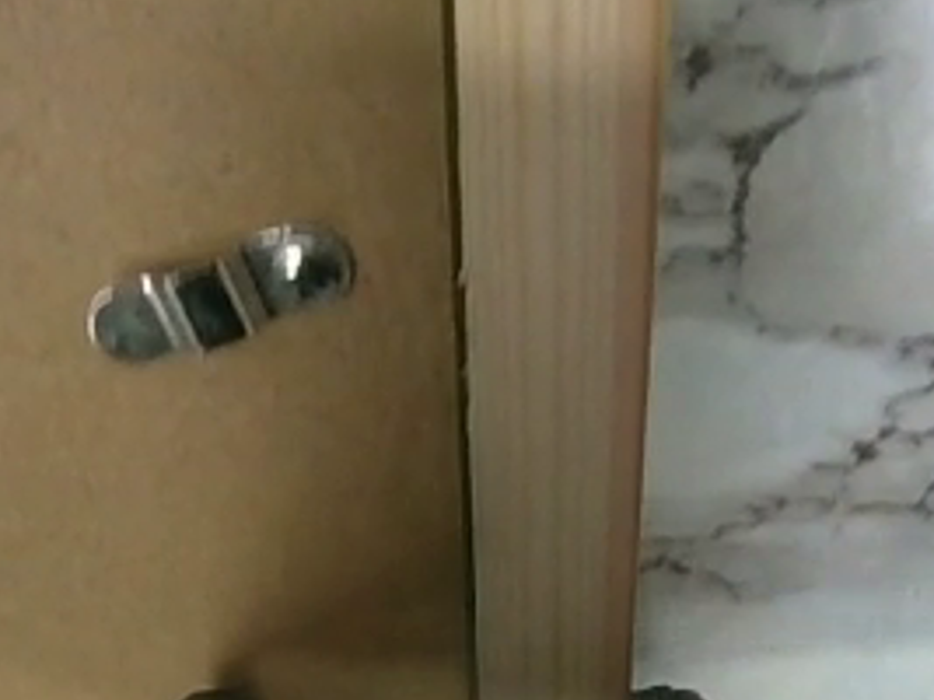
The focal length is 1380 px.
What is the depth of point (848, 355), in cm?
13.2
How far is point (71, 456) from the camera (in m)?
0.134
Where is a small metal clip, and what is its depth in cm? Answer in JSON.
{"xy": [292, 267], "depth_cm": 12.1}
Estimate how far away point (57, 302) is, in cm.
12.4
